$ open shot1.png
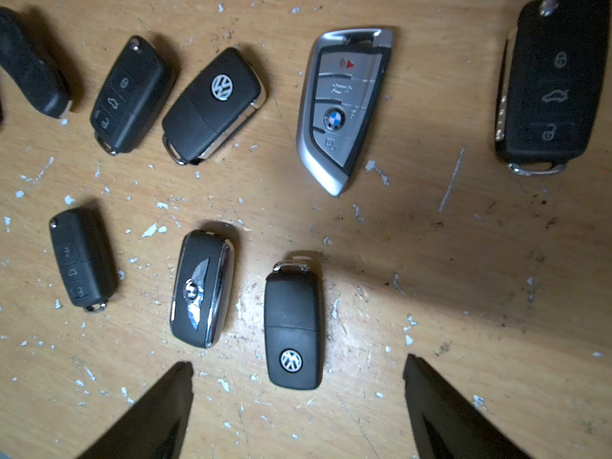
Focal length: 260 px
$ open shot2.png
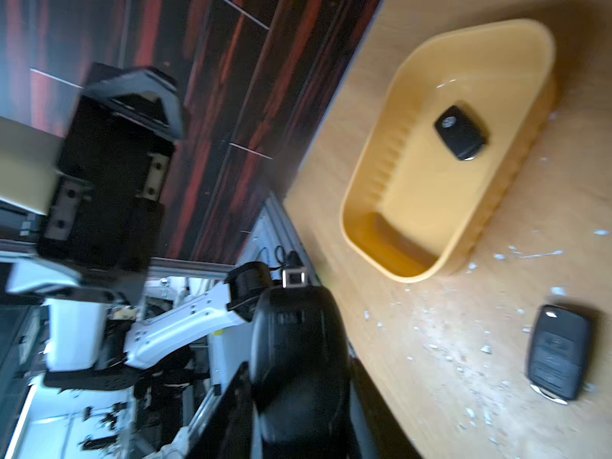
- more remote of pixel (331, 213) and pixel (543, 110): pixel (331, 213)
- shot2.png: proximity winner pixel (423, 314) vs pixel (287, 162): pixel (423, 314)
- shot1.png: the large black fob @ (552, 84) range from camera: 0.114 metres
